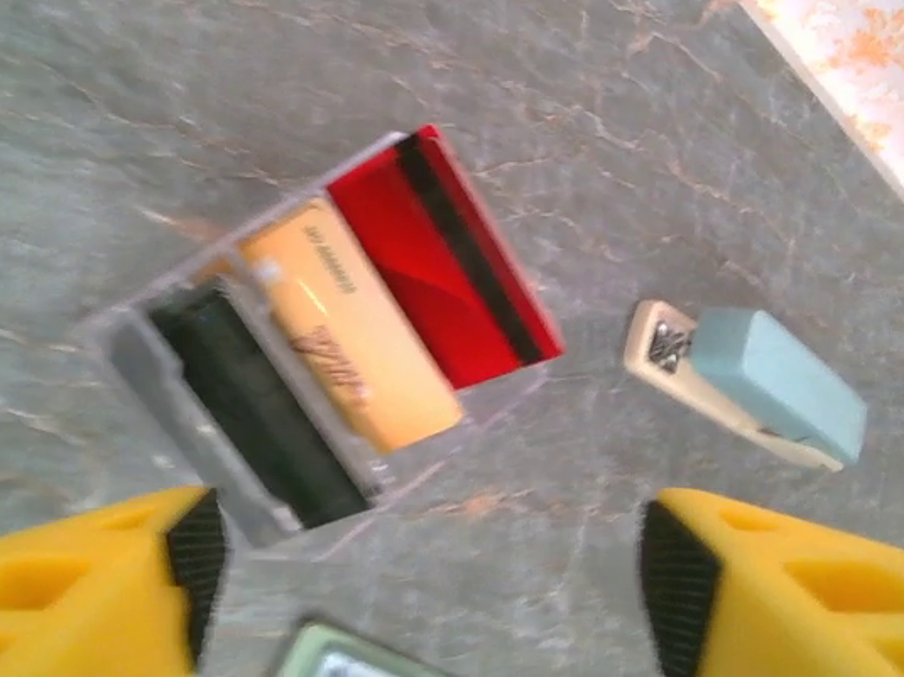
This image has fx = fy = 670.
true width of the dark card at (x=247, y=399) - 26 millimeters
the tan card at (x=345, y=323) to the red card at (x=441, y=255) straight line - 39 millimeters
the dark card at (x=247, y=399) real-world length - 89 millimeters
